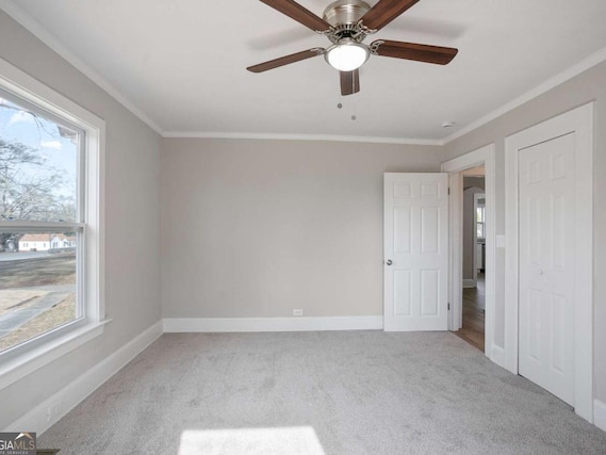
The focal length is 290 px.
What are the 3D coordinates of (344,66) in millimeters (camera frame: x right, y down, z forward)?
(235, -899, 1629)

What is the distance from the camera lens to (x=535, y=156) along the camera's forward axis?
8.23ft

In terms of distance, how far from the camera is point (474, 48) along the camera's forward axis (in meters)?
1.96

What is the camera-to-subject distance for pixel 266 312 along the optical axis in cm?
386

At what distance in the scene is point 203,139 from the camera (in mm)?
3845

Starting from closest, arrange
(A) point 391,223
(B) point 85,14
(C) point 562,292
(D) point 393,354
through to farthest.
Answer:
1. (B) point 85,14
2. (C) point 562,292
3. (D) point 393,354
4. (A) point 391,223

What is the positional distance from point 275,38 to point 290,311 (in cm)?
307

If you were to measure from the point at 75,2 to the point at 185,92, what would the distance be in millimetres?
1057

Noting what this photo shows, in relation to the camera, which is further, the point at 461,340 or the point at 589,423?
the point at 461,340

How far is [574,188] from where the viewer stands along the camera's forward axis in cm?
215

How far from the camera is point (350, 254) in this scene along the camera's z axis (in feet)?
12.9

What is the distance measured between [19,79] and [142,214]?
1.69 metres

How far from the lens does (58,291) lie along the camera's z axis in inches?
87.1

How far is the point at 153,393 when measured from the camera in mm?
2384

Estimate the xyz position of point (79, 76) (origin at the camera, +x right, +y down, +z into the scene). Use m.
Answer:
(-1.70, -1.15, 2.27)

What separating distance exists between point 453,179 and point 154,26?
366 cm

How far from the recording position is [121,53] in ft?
6.95

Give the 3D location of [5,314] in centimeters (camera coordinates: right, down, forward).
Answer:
(-176, 52, 177)

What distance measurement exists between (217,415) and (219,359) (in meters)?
0.93

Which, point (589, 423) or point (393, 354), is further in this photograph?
point (393, 354)

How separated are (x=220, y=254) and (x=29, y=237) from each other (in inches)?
80.4

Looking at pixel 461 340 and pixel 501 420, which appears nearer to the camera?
pixel 501 420

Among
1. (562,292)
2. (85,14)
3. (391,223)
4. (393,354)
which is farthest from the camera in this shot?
(391,223)
